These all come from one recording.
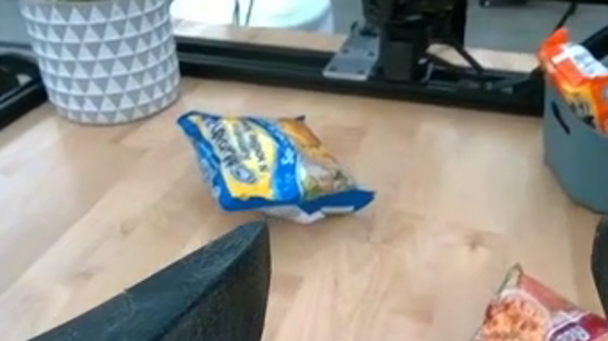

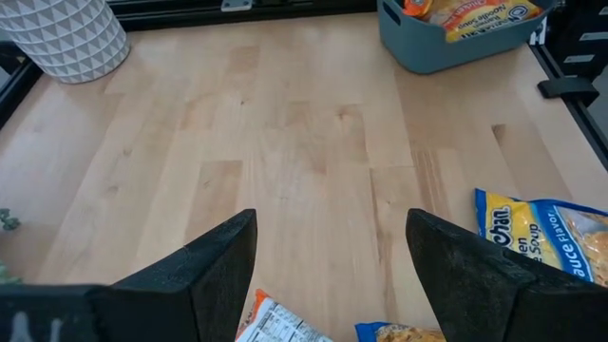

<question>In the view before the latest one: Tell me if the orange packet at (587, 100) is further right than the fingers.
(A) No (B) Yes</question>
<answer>(B)</answer>
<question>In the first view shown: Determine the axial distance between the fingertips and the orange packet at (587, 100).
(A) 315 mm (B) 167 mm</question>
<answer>(A)</answer>
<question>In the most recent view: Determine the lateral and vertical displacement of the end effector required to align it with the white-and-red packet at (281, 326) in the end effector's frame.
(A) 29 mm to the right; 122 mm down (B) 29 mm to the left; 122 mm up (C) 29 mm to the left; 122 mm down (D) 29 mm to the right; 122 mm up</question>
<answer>(C)</answer>
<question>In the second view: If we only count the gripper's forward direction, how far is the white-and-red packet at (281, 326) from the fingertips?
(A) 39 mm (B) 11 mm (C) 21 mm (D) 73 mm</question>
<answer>(D)</answer>
